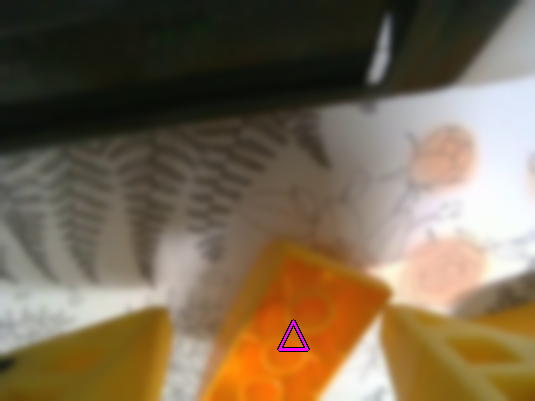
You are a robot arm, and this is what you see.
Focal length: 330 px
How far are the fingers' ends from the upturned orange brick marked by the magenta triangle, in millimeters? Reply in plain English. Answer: My estimate: 7 mm.
